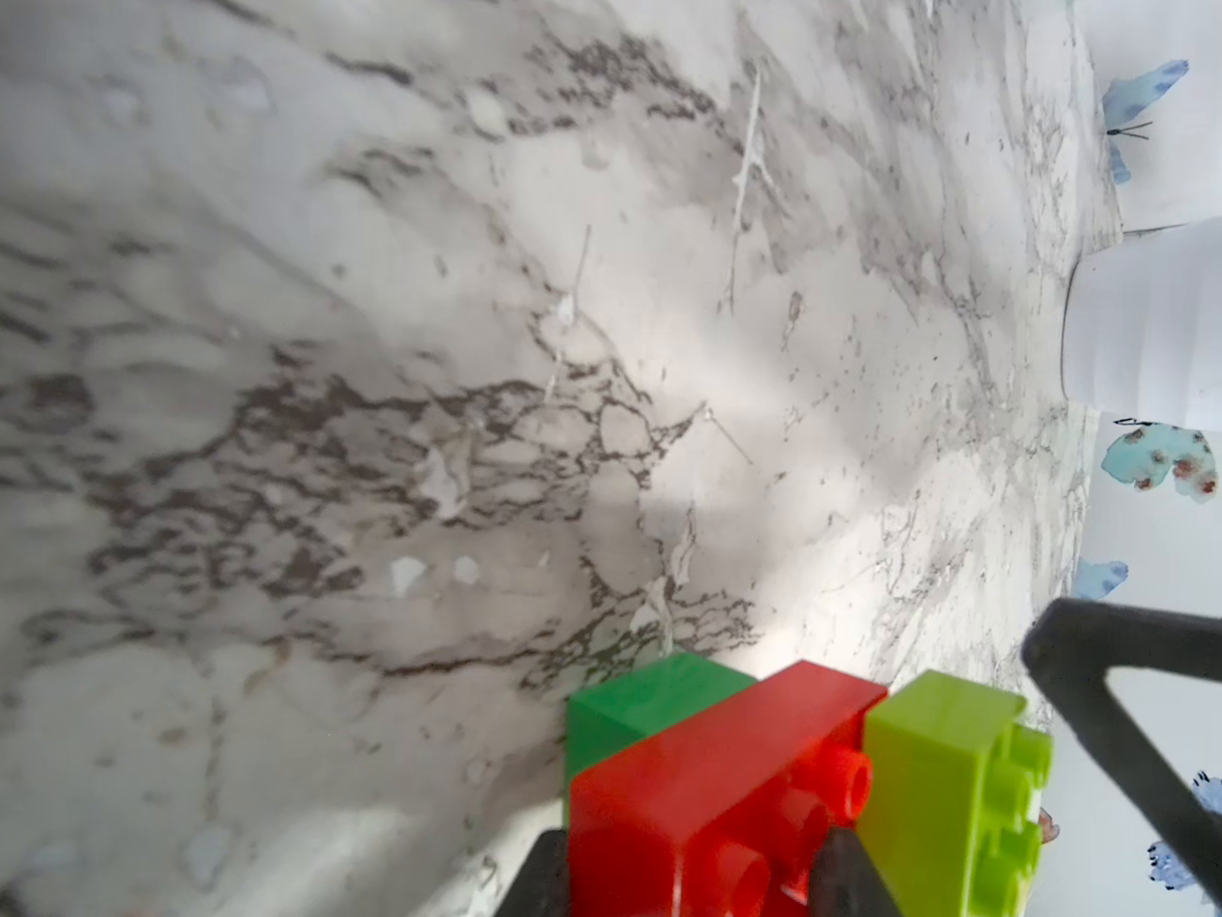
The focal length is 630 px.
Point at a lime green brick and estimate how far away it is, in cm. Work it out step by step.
Position in the image: (949, 832)
Opposite edges: (870, 800), (1033, 820)
Span in pixels = √((1033 − 870)² + (820 − 800)²) = 164 px
Real span ≈ 2.3 cm
Depth = focal length × real span / span in pixels = 630 × 2.3 / 164 = 8.8 cm
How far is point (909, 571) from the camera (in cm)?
23.7
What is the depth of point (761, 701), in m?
0.101
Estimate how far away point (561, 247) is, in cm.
10.0
